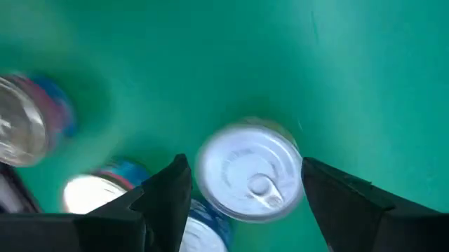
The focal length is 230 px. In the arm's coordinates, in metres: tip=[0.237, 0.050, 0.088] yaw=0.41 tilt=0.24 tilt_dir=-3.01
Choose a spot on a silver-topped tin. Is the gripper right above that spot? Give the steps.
Silver-topped tin: at (250, 178)
Going straight down, the gripper lands at: (262, 127)
Offset right in the picture ≈ -0.006 m
Offset up in the picture ≈ -0.040 m
Picture right, in the arm's axes = (cos(yaw), sin(yaw)) = (cos(0.41), sin(0.41)) = (0.917, 0.399)
Picture up, in the arm's axes = (-sin(yaw), cos(yaw)) = (-0.399, 0.917)
Move = offset right * picture right + offset up * picture up = -0.006 * (0.917, 0.399) + (-0.040) * (-0.399, 0.917) = (0.010, -0.039) m
Target = tip + move = (0.237, 0.050) + (0.010, -0.039) = (0.247, 0.011) m
Length of the move = sqrt(0.010^2 + (-0.039)^2) = 0.040 m
Lined up (within 0.02 m)? 0.040 >= 0.02, so no
